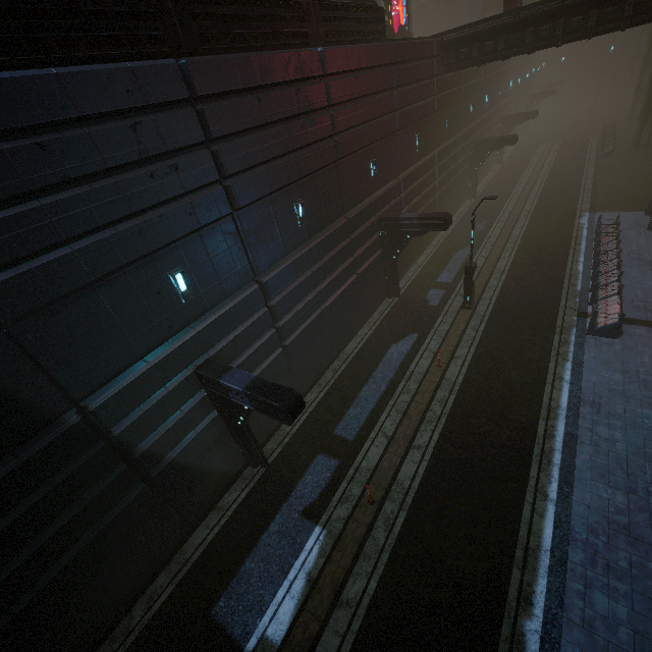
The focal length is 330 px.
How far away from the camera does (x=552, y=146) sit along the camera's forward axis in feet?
131

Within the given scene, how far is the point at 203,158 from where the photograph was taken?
8.59 meters

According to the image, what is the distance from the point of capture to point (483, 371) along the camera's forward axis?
13.5m

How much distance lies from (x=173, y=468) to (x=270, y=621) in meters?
4.71

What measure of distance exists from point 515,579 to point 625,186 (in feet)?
102

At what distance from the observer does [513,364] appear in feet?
44.3

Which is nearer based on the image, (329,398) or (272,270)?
(272,270)

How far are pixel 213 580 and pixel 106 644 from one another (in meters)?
2.94

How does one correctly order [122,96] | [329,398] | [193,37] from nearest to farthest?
[122,96], [193,37], [329,398]

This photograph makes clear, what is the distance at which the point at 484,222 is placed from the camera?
84.4 ft

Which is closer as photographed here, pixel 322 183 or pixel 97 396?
pixel 97 396

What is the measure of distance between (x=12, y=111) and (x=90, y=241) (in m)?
2.34

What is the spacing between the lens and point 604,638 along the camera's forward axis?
694cm

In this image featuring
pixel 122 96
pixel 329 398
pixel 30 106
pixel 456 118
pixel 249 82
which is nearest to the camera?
pixel 30 106

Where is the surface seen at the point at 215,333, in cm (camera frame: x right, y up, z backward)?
(-335, -23, -988)

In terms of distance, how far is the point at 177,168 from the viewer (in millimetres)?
8086

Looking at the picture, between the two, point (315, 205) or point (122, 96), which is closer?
point (122, 96)

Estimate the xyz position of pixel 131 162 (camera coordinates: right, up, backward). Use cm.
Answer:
(-432, 364, -726)

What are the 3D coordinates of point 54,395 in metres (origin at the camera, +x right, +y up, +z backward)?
(-5.82, -1.50, -6.99)

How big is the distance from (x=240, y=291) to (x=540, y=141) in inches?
2001

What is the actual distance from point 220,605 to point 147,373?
6.63 metres

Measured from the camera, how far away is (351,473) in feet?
36.5

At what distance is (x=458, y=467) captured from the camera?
10539 mm
